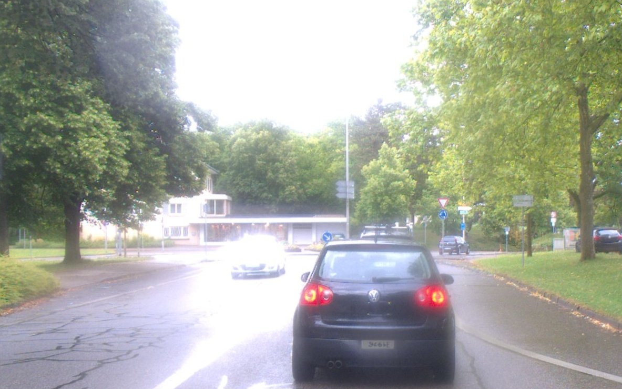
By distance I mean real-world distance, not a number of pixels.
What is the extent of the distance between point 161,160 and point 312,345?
34.2m

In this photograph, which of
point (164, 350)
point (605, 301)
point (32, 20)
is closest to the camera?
point (164, 350)

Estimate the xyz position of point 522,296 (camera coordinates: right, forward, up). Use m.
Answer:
(5.78, 22.70, -2.63)

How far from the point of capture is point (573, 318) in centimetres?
1648

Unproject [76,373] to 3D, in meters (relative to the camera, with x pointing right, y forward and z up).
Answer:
(-2.66, 9.85, -1.95)

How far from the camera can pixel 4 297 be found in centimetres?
2042

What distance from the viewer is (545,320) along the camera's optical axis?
52.4 ft

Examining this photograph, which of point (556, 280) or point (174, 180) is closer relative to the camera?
point (556, 280)

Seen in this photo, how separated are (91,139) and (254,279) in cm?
985

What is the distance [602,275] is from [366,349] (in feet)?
66.9

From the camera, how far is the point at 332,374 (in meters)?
9.18

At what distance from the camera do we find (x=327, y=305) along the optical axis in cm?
844

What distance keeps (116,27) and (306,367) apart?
818cm

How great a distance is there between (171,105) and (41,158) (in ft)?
34.4

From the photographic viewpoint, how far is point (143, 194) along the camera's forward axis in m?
42.2

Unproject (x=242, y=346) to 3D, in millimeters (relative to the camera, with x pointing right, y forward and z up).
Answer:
(-955, 11954, -2024)

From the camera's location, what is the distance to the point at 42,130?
33.5m

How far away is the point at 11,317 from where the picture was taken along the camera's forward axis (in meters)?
18.4

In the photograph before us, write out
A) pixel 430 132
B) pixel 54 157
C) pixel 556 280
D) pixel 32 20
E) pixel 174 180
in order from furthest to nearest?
pixel 174 180 → pixel 54 157 → pixel 430 132 → pixel 556 280 → pixel 32 20

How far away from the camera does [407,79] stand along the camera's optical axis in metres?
32.0

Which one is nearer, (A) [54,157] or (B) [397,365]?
(B) [397,365]

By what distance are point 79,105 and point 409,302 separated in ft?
96.0

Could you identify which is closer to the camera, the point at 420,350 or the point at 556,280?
the point at 420,350
